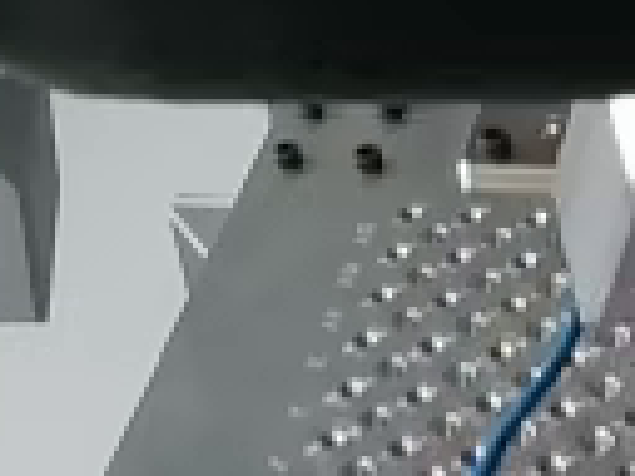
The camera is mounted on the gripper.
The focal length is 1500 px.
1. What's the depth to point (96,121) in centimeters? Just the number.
182.0
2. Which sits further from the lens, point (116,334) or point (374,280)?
point (116,334)
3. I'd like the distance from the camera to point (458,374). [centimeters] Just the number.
44.0
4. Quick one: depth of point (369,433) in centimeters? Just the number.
42.5
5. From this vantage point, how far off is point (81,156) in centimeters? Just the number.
177.2
